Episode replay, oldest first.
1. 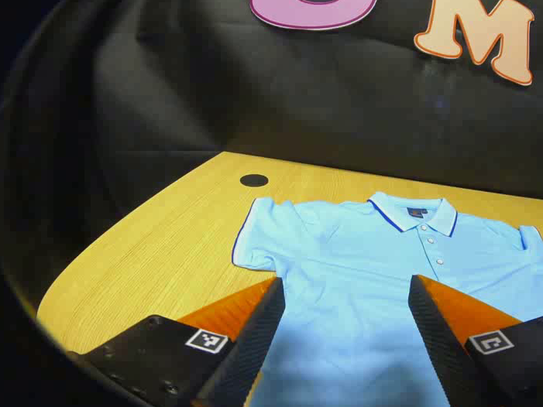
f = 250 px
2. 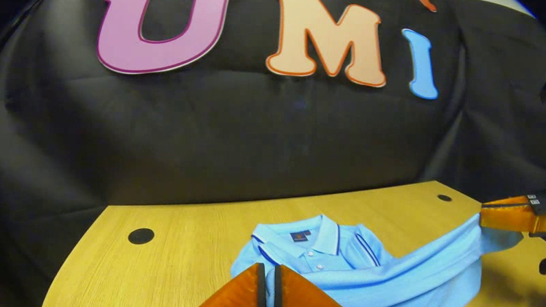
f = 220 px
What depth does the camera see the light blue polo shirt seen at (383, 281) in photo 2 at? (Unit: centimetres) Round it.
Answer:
18 centimeters
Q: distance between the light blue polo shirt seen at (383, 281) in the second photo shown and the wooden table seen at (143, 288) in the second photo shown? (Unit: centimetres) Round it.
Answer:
31 centimeters
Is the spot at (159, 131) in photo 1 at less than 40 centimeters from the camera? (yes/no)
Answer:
no
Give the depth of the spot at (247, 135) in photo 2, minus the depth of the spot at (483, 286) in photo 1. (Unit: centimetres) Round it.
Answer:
26 centimeters
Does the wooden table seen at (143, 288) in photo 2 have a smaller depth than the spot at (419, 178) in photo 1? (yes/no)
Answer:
yes
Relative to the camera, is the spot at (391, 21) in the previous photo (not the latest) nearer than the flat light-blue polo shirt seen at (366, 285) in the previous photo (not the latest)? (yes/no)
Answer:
no
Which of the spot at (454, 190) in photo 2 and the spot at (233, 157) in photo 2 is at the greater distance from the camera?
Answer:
the spot at (454, 190) in photo 2
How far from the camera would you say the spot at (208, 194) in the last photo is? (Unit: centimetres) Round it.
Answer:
47 centimeters
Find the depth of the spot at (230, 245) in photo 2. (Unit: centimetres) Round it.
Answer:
33 centimeters
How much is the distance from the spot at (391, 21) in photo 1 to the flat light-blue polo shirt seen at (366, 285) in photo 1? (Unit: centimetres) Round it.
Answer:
52 centimeters
